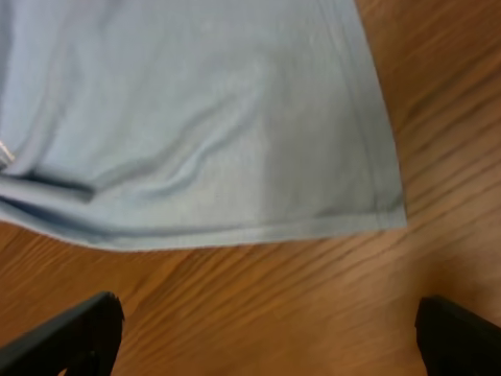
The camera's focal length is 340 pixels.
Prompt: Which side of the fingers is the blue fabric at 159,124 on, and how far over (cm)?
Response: 6.7cm left

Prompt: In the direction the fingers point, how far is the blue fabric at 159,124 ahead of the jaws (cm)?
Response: 12.9cm

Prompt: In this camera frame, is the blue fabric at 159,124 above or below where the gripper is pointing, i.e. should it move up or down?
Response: Up

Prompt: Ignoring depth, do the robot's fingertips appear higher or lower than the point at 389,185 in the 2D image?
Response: Lower

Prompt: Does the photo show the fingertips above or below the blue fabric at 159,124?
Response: Below

